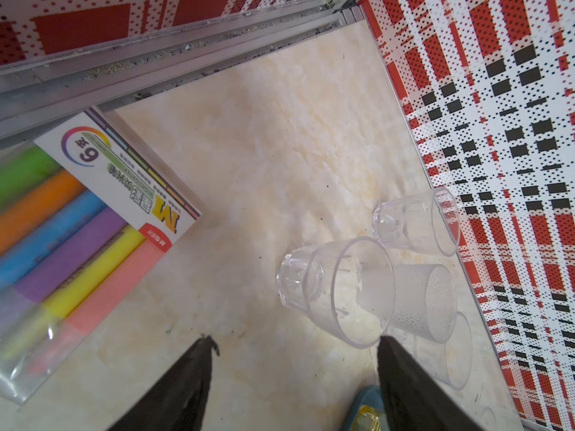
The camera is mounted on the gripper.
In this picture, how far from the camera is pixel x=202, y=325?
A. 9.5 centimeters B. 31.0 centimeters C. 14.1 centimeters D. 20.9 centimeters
D
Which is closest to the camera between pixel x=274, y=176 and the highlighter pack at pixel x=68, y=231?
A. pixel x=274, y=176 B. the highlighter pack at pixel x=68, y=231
B
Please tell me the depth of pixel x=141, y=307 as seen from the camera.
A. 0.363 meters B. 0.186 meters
B
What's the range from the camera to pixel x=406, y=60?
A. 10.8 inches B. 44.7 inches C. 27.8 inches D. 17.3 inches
D
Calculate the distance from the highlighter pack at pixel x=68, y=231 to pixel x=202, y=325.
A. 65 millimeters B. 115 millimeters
B
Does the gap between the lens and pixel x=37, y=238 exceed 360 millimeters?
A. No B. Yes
A
